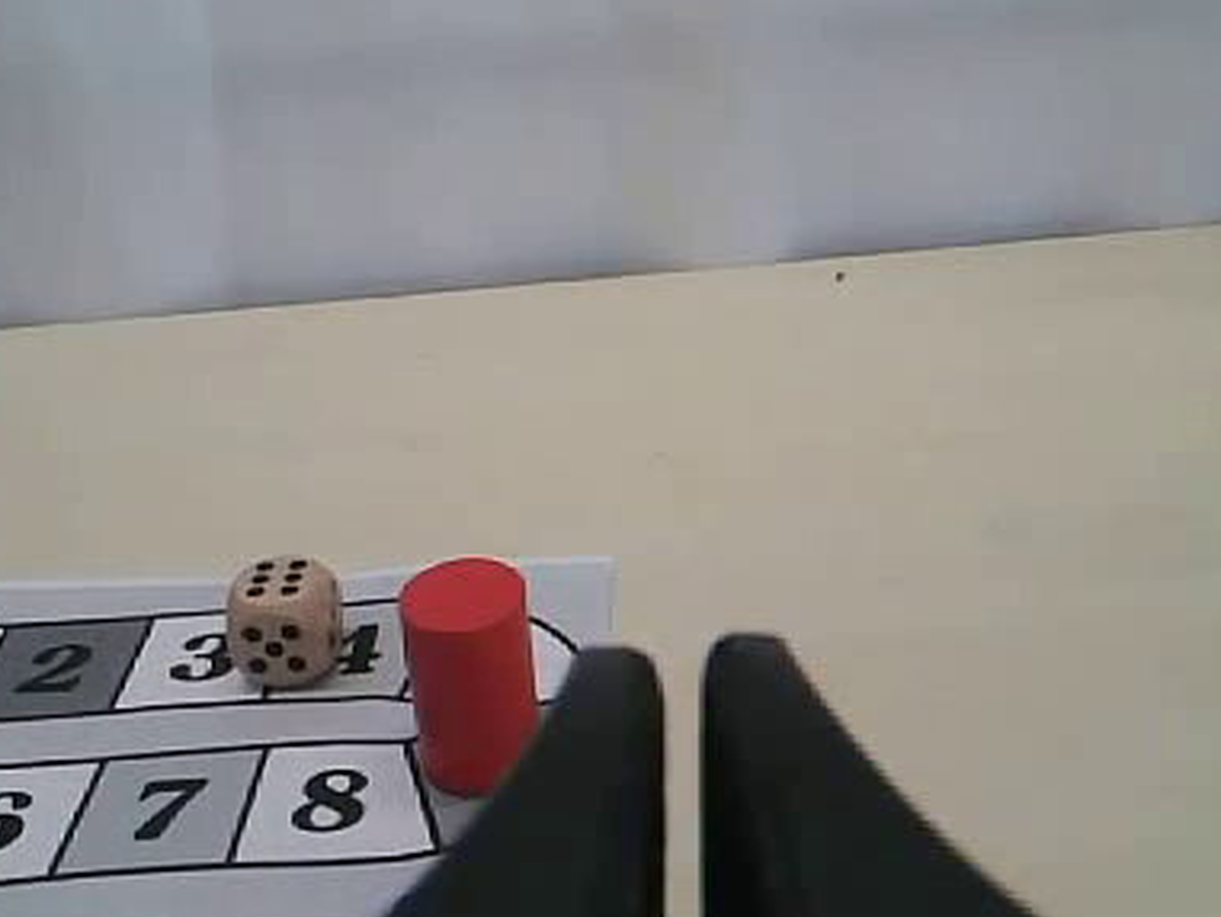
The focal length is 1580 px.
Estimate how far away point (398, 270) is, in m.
0.72
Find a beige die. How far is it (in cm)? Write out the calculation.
Location: (283, 604)
Opposite edges: (285, 556), (285, 687)
Size in the image = 687 - 556 = 131 px
True size: about 3.9 cm
Depth = focal length * true size / size in the image = 1580 * 3.9 / 131 = 47.0 cm
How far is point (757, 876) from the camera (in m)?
0.08
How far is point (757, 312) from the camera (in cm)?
68.5
